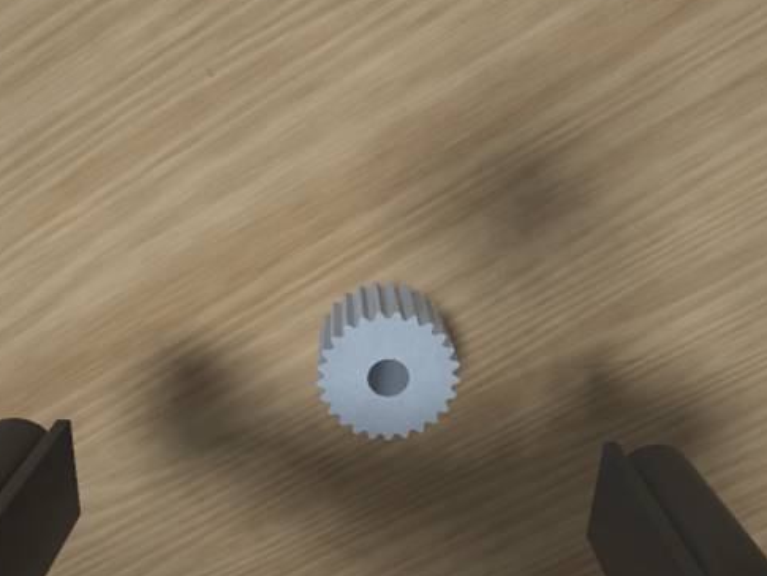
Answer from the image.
**wrist cam: point (70, 49) above or below the jaws' center line, how far**
6.6 centimetres up

**How far ahead, along the approach direction, is the gear seen at (388, 382) from the gripper fingers?**
4.2 centimetres

**How far to the side of the end effector does the gear seen at (388, 382) lie?**
1.1 centimetres to the right

**Sideways distance, fingertips to point (70, 49)?**
6.0 centimetres to the left

**Need depth of point (70, 49) from the camera.**
12.9 centimetres

